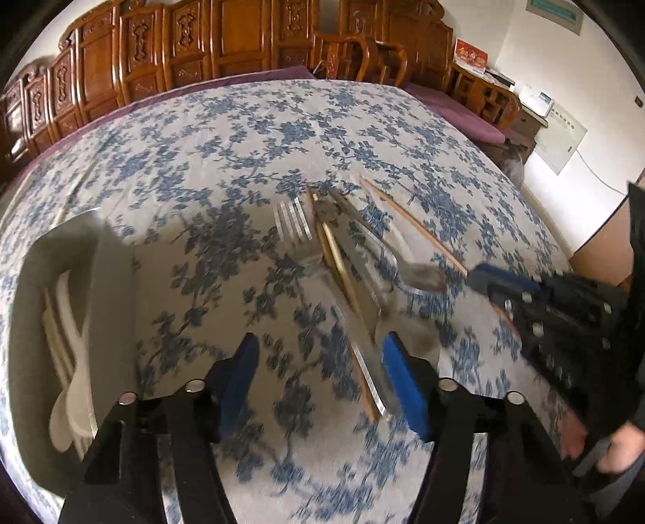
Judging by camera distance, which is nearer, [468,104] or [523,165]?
[468,104]

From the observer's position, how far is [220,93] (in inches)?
14.54

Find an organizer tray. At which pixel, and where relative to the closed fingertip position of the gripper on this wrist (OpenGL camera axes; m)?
(113, 282), offset (-0.142, 0.029, 0.005)

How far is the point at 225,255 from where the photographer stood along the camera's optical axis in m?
0.182

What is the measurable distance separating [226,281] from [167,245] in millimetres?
70

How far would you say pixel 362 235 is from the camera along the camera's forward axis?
0.683 feet

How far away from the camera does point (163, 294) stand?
0.159m

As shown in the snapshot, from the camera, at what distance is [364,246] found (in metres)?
0.202

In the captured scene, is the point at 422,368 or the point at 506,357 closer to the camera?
the point at 422,368

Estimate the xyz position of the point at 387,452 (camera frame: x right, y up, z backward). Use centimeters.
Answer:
(4.1, -11.2, -12.3)

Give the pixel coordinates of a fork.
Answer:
(296,234)

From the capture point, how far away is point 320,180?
0.787ft

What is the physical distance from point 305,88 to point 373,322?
0.480 metres

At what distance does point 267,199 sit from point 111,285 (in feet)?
0.503

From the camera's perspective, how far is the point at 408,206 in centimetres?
23.7

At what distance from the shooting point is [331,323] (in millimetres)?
165

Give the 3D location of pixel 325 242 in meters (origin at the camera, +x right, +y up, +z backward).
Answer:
(0.003, 0.026, -0.198)

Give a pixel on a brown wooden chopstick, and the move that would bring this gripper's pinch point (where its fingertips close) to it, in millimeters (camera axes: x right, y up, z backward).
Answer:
[416,225], offset (91, 81, -92)

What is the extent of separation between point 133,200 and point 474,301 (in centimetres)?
35.6

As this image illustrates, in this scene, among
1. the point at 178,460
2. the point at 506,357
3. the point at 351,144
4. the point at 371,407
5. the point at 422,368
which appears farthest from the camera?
the point at 351,144
